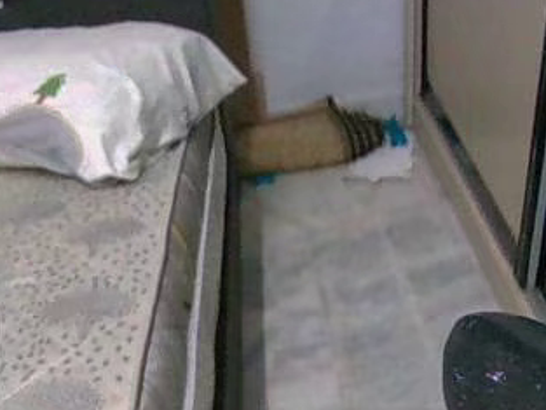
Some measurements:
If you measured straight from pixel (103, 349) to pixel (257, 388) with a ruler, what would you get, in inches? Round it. approximately 22 inches
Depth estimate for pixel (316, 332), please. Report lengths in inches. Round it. approximately 52 inches
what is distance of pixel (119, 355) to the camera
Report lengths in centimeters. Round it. approximately 69 centimeters
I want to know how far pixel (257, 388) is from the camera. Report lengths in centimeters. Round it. approximately 120 centimeters
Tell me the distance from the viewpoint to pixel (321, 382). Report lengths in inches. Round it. approximately 47 inches
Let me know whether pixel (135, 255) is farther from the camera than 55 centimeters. yes
